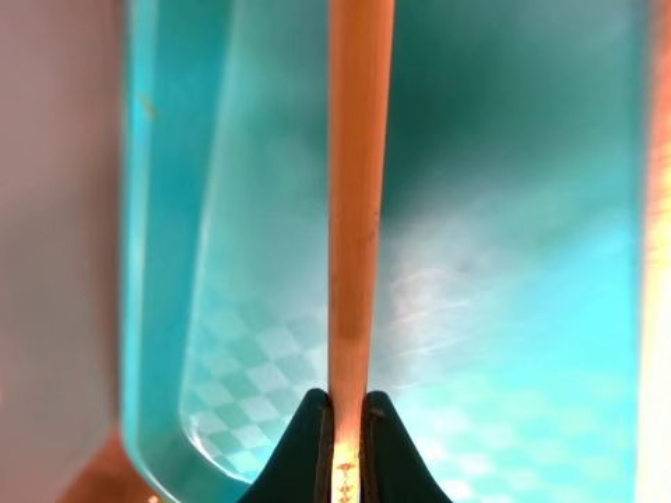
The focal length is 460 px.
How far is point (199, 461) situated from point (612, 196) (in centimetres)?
18.2

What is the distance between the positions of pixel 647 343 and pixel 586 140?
6.3 cm

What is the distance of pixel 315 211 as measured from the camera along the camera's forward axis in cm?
12.5

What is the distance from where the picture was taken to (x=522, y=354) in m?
0.135

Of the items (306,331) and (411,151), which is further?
(306,331)

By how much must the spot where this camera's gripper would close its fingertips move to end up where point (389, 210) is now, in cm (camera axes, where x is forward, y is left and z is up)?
(2.5, -1.3, 4.5)

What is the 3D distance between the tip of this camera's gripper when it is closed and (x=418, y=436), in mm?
79

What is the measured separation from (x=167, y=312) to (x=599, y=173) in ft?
0.421

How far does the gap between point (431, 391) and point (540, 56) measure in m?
0.104

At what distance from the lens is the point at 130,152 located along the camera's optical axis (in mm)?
111

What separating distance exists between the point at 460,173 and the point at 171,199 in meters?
0.077

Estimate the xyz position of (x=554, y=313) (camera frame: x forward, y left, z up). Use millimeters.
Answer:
(126, -62, -18)

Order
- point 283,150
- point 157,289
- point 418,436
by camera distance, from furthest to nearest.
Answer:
point 418,436 → point 157,289 → point 283,150

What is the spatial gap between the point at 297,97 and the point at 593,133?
0.069 meters

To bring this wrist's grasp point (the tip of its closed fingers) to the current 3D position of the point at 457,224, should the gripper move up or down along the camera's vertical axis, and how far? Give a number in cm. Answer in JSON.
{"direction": "up", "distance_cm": 4.1}

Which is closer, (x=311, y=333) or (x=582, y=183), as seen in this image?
(x=582, y=183)

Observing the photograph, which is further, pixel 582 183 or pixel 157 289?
pixel 157 289

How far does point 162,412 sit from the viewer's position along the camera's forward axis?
0.173 meters

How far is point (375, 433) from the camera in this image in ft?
0.242

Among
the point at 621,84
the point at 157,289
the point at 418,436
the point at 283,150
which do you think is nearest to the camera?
the point at 621,84

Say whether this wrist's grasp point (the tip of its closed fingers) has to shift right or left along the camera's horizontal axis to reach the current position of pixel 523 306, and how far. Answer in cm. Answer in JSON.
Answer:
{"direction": "right", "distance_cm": 5.2}

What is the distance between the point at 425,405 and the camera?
153 mm

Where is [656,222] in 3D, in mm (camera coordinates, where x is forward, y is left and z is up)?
(107, -78, 7)

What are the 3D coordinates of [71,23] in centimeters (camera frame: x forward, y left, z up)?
(10.4, 6.0, 5.2)

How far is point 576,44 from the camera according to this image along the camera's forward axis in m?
0.093

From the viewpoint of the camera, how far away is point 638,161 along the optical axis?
0.333 feet

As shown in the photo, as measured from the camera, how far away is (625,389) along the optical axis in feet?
0.436
